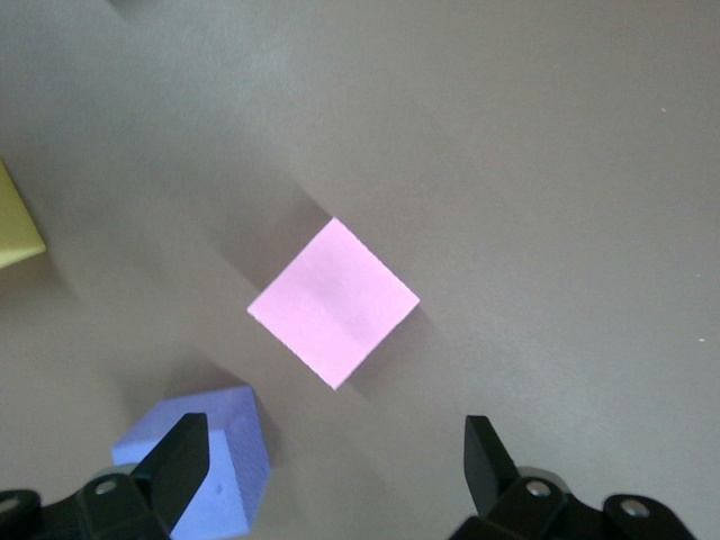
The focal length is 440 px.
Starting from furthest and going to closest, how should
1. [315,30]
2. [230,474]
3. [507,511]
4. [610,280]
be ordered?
[610,280] → [315,30] → [230,474] → [507,511]

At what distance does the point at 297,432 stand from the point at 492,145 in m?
0.22

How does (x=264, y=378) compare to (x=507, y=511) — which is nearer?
(x=507, y=511)

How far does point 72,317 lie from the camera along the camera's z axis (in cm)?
27.0

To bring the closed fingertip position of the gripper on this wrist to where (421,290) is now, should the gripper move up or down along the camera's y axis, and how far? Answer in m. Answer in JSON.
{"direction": "up", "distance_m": 0.052}

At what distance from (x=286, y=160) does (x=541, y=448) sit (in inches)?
9.83

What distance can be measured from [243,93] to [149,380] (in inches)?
7.38

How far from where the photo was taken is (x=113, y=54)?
253mm

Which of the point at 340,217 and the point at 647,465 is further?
the point at 647,465

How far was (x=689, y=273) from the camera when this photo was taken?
27.9 cm

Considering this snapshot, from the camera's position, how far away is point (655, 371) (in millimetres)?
286

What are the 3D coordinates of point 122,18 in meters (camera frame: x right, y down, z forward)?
(-0.140, -0.149, 0.251)

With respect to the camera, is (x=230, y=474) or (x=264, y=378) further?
(x=264, y=378)

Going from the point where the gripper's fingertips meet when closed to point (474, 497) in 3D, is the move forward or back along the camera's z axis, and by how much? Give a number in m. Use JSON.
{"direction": "back", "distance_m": 0.028}

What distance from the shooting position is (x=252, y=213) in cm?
26.6

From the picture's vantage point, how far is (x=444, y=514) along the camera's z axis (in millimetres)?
291

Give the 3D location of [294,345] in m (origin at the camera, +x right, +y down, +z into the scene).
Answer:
(-0.034, 0.035, 0.216)

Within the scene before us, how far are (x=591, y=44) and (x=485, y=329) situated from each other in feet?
0.61

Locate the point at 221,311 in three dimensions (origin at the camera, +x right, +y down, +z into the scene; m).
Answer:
(-0.089, 0.023, 0.272)

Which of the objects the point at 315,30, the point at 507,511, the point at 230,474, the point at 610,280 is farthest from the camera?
the point at 610,280

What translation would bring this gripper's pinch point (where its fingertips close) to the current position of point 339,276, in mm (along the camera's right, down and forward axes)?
(-2, -62, 49)

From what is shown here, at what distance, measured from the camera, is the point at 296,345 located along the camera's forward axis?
21.6 cm

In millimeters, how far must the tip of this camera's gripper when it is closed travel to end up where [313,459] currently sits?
136

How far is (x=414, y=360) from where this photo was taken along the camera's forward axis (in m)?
0.28

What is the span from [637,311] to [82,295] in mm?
352

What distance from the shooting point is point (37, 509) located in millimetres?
100

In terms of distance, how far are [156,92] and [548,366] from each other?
296mm
